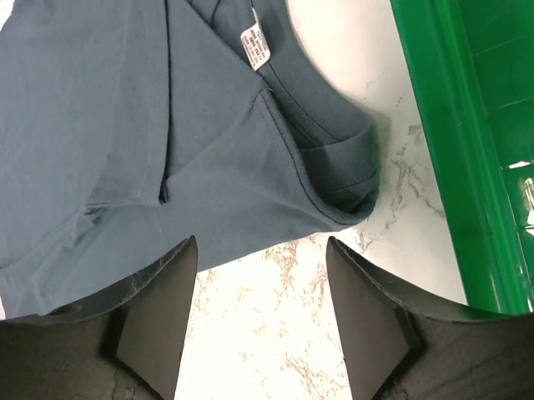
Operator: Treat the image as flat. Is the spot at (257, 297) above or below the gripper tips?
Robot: Below.
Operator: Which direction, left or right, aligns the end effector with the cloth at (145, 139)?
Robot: Left.
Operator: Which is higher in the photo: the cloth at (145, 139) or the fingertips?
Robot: The cloth at (145, 139).
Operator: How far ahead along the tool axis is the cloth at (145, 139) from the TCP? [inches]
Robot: 5.7 in.
